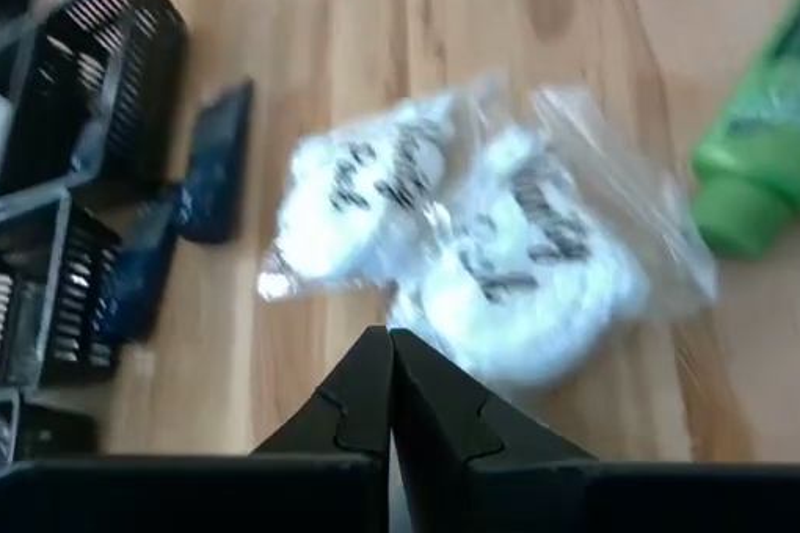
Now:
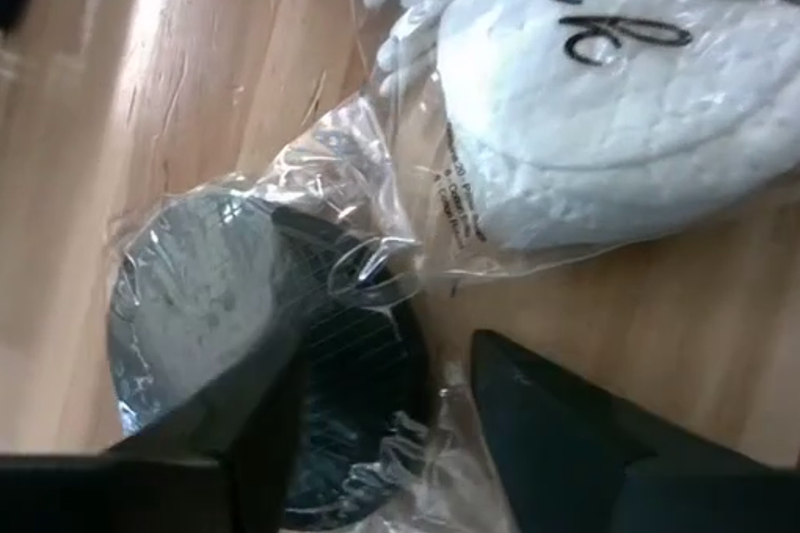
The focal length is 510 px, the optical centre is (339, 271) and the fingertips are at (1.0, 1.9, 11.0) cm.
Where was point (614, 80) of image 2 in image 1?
[511, 308]
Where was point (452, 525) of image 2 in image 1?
out of view
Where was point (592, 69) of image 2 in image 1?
[500, 305]
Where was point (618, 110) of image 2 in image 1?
[517, 321]
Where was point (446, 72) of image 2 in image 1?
[433, 317]
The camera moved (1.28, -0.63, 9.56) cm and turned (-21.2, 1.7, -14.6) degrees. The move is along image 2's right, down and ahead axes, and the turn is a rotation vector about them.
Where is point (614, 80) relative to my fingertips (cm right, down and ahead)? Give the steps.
Same point in image 1: (511, 308)
Lens distortion: small
Without the rotation = (511, 308) rotated by (21.2, -1.7, 14.6) degrees = (508, 160)
Disparity in x = 508 - 614 = -106 px
Pixels from centre = 508 - 339 = 169 px
Depth = (focal length × move right - pixels from centre × move ahead) / disparity = (510 × 1.28 - 169 × 9.56) / (-106) = (652.8 - 1615.64) / (-106) = -962.84 / (-106) = 9.1 cm
Right of the camera = (x - centre x) × depth / focal length = (614 - 339) × 9.1 / 510 = 4.9 cm
Down from the camera = (y - centre y) × depth / focal length = (80 - 271) × 9.1 / 510 = -3.4 cm
From the fingertips = (right, down, depth) - fingertips = (4.9, -3.4, 9.1) - (1.0, 1.9, 11.0) = (3.9, -5.3, -1.9) cm
Between the fingers? no
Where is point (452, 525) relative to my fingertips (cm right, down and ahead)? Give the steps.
Same point in image 1: out of view, so can't triangulate
Depth by eye ≈ 12.1 cm
Right of the camera = (x - centre x) × depth / focal length = (452 - 339) × 12.1 / 510 = 2.7 cm
Down from the camera = (y - centre y) × depth / focal length = (525 - 271) × 12.1 / 510 = 6.0 cm
From the fingertips = (right, down, depth) - fingertips = (2.7, 6.0, 12.1) - (1.0, 1.9, 11.0) = (1.7, 4.1, 1.1) cm
Between the fingers? no
